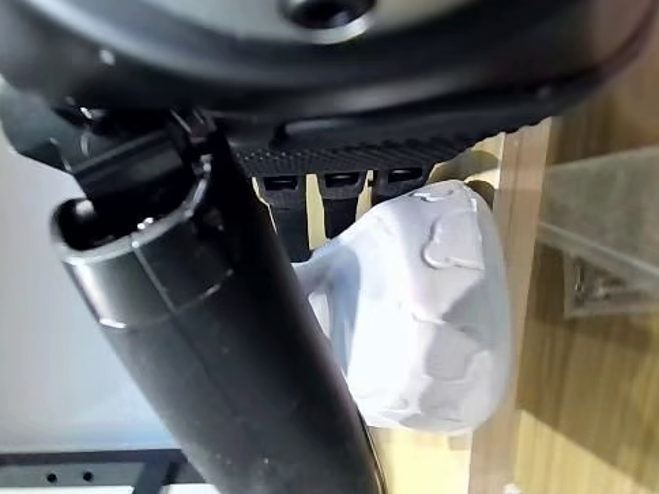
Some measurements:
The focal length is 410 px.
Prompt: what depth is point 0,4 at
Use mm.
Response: 41 millimetres

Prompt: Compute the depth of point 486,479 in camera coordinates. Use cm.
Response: 14 centimetres

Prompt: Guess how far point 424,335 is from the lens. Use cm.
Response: 11 centimetres

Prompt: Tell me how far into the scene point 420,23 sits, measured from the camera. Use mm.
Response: 45 millimetres

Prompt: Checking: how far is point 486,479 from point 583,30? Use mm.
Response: 137 millimetres

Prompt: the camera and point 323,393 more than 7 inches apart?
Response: no

